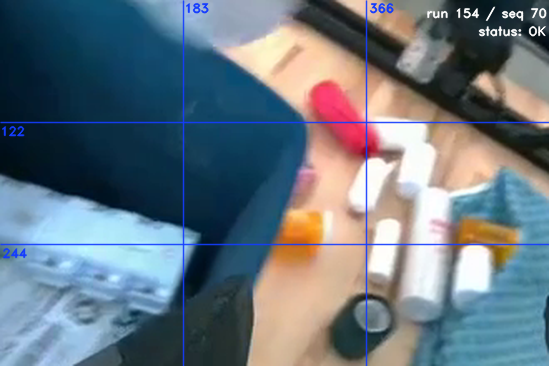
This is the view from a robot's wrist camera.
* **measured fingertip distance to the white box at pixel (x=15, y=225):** 12.3 in.
